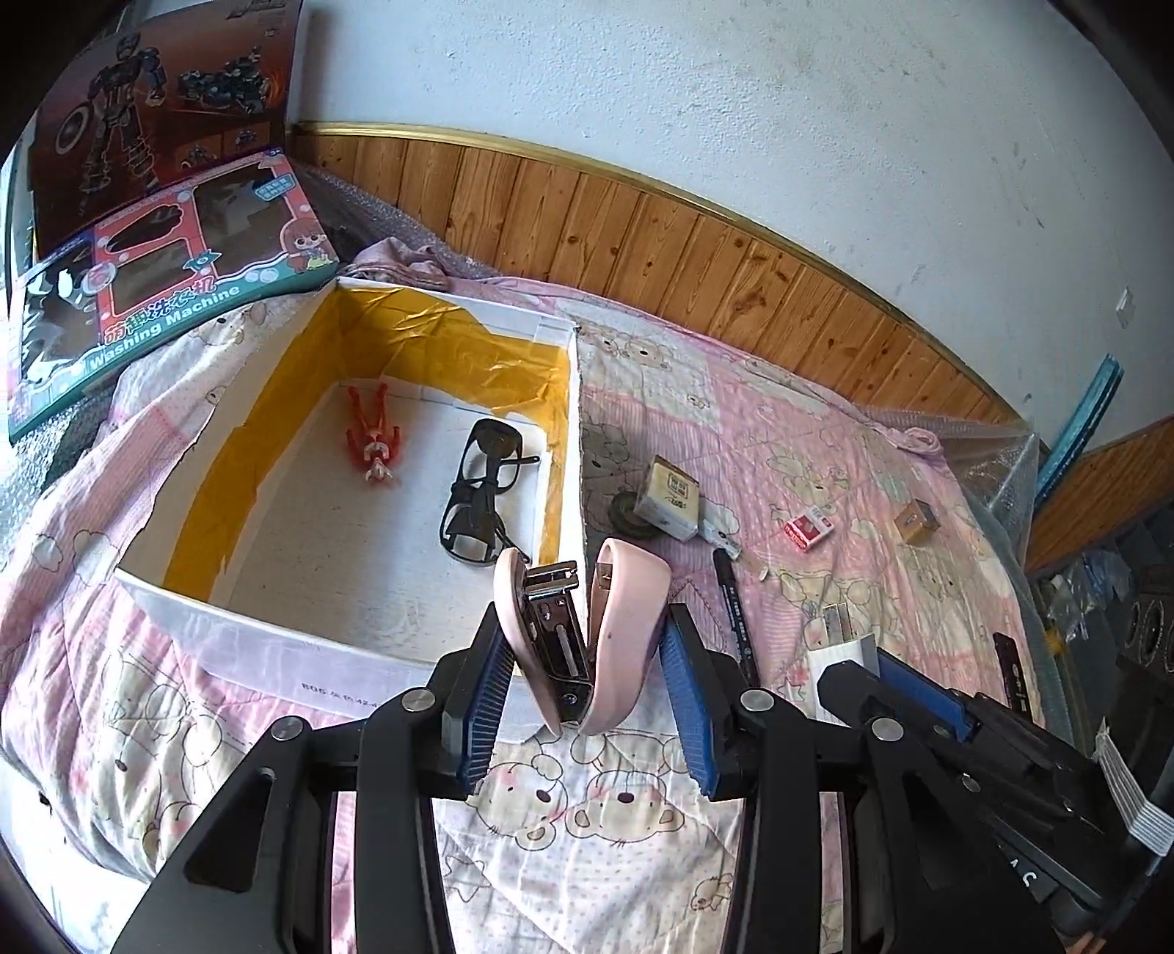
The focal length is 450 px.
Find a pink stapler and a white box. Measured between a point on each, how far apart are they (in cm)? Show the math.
Pink stapler: at (585, 684), depth ≈ 10.9 cm
White box: at (336, 604), depth ≈ 26.8 cm
Difference in the image plane ≈ 17.2 cm
Depth difference = 26.8 - 10.9 = 15.9 cm
Distance = √(difference in the image plane² + depth difference²) = √(17.2² + 15.9²) = 23.4 cm
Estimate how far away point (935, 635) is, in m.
0.433
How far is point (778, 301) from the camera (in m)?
0.647
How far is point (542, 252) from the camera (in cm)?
62.8
